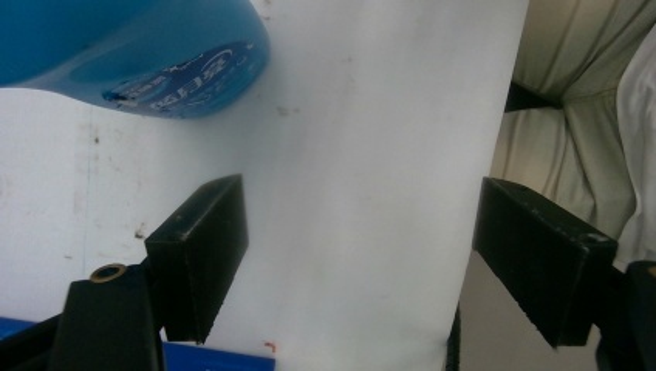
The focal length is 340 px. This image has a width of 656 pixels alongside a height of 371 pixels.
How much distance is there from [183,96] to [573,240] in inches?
6.79

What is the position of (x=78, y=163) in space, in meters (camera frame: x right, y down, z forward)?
(-0.184, -0.017, 0.244)

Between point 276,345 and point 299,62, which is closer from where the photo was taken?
point 299,62

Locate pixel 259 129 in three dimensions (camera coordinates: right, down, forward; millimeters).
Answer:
(-50, -41, 245)

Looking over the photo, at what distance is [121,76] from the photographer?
118 mm

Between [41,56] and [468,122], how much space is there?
242 millimetres

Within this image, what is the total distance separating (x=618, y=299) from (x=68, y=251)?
0.319 metres

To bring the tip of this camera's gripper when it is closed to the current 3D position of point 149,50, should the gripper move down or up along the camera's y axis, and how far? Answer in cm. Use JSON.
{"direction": "up", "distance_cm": 5.3}

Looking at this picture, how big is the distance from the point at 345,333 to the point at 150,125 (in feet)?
0.718

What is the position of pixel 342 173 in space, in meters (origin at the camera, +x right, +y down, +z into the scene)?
(0.011, -0.009, 0.252)

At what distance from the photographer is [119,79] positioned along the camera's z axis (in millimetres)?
119

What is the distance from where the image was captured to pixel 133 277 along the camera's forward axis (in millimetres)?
66

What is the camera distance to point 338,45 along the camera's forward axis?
0.779ft

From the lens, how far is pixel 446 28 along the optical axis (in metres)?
0.238

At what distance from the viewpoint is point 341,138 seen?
0.812ft

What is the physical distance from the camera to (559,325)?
7.3 centimetres

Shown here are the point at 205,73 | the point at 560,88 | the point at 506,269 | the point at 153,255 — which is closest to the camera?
the point at 153,255

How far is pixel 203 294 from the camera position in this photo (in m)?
0.076

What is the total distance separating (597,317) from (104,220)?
28.9cm

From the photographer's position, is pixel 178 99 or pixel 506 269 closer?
pixel 506 269

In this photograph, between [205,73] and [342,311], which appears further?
[342,311]

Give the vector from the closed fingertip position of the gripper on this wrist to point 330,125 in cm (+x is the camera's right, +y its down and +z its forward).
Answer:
(-0.8, -5.1, 13.3)

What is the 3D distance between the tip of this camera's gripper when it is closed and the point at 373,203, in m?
0.145

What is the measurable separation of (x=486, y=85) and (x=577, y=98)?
0.224 meters

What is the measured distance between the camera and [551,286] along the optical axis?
75mm

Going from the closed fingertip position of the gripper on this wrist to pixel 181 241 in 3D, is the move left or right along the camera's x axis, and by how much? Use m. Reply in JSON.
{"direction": "left", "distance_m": 0.039}

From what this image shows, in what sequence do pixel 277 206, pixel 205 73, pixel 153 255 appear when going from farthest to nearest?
pixel 277 206 > pixel 205 73 > pixel 153 255
